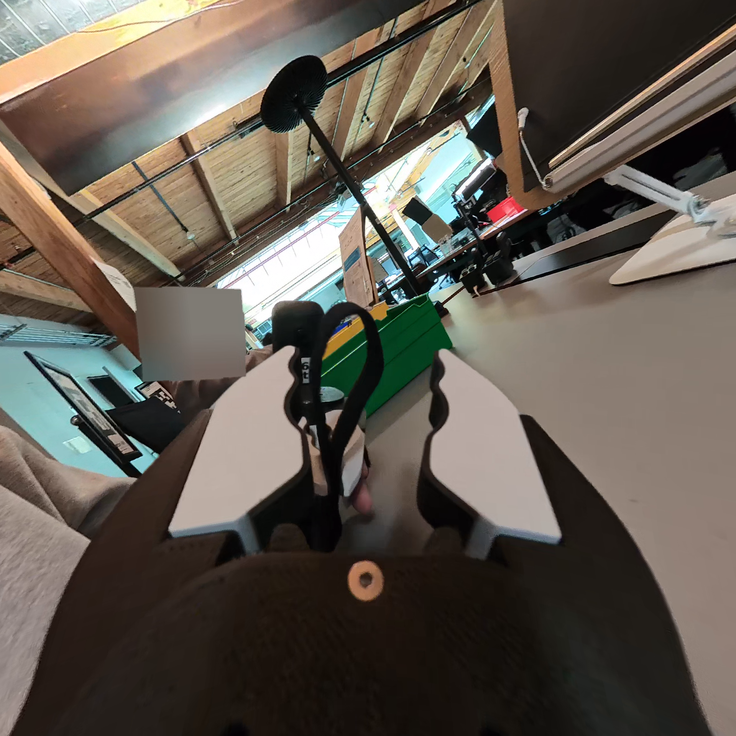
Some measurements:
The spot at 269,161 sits 4.83 m from the camera.
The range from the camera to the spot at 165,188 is 3.89 m.
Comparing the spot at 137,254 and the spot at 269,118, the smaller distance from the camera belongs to the spot at 269,118.
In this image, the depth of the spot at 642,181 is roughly 0.32 m.
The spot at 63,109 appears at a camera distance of 1.77 m.
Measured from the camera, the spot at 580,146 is 0.29 m away.
